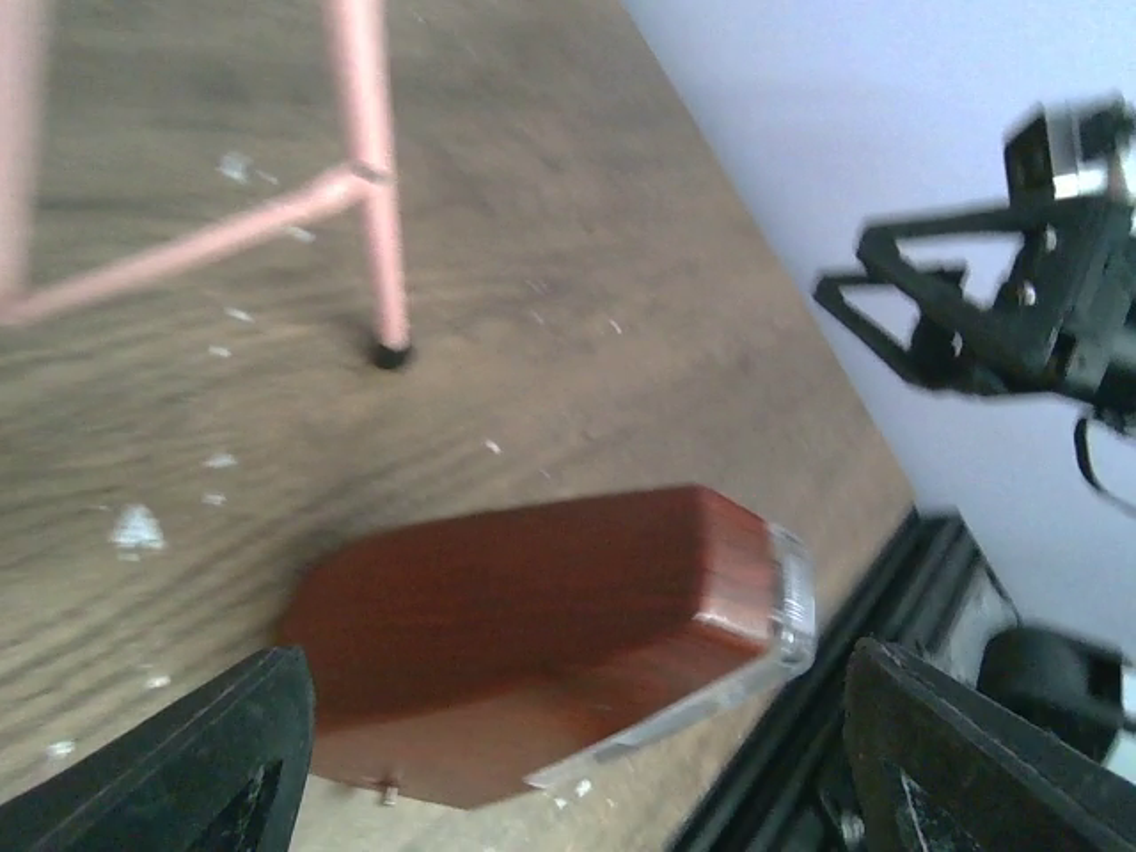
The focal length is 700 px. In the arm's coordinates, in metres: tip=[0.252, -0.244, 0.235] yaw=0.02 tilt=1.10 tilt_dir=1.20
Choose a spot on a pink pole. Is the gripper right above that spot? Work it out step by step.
Pink pole: at (368, 34)
Spot straight below the gripper: (215, 783)
Error right in the image ≈ -0.043 m (measured in the arm's xy plane; from this camera angle, the point appears right of the landing spot)
Error up in the image ≈ 0.161 m
Image right, in the arm's axes = (cos(yaw), sin(yaw)) = (cos(0.02), sin(0.02)) = (1.000, 0.020)
Image up, in the arm's axes = (-sin(yaw), cos(yaw)) = (-0.020, 1.000)
Move = error right * image right + error up * image up = -0.043 * (1.000, 0.020) + 0.161 * (-0.020, 1.000) = (-0.046, 0.160) m
Goal = tip + move = (0.252, -0.244) + (-0.046, 0.160) = (0.206, -0.084) m
Length of the move = sqrt((-0.046)^2 + 0.160^2) = 0.166 m
Lined up (within 0.02 m)? 0.166 >= 0.02, so no
